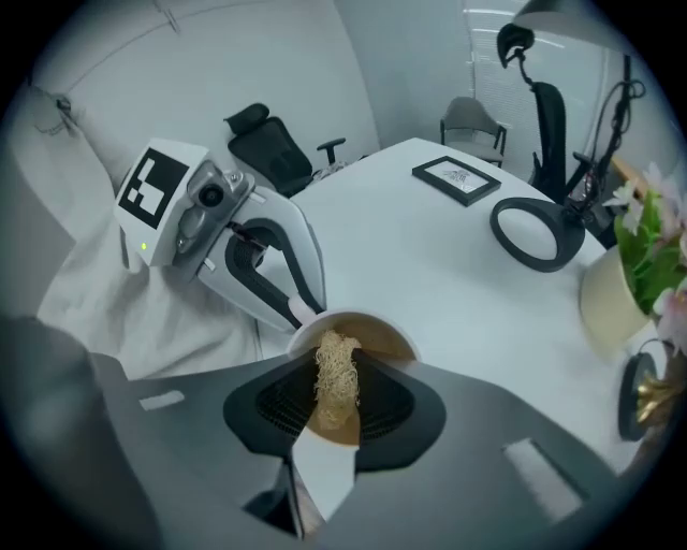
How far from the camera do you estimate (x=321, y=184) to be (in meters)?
0.409

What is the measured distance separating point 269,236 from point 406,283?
0.162 m

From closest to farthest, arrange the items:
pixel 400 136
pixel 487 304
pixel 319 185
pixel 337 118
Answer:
1. pixel 487 304
2. pixel 319 185
3. pixel 337 118
4. pixel 400 136

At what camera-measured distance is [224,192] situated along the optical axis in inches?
3.69

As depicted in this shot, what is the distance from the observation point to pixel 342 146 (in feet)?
5.086

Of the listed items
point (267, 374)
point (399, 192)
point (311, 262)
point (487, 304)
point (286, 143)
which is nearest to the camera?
point (267, 374)

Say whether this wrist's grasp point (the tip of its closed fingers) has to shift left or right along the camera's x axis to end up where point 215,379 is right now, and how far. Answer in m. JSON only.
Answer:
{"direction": "left", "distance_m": 0.045}

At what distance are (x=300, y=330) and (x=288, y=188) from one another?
3.132ft

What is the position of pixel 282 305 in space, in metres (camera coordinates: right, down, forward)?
(-0.041, 0.025, 0.110)

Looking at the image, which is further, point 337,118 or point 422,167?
point 337,118

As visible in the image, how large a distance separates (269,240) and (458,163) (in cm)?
40.7

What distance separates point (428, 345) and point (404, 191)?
272 mm

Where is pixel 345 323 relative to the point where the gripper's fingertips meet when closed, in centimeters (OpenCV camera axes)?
(1.0, -1.5, 0.5)

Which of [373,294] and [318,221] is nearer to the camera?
[373,294]

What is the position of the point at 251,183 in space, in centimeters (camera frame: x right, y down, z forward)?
(-7.1, -6.9, 11.0)

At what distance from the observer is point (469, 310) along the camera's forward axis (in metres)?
0.151

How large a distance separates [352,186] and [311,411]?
1.299ft

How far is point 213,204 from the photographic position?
0.093 metres

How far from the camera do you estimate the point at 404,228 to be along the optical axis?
0.242 metres

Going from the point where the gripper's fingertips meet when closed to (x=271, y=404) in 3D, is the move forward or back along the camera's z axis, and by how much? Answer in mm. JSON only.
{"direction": "back", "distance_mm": 54}

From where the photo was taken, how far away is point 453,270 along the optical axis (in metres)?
0.181

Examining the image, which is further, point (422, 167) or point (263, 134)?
point (263, 134)

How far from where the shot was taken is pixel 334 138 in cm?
143.5

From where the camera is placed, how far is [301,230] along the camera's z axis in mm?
114

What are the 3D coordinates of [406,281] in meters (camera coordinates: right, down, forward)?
(0.082, 0.015, 0.195)

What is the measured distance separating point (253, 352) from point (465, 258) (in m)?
0.319

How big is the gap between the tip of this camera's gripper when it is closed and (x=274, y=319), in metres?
0.045
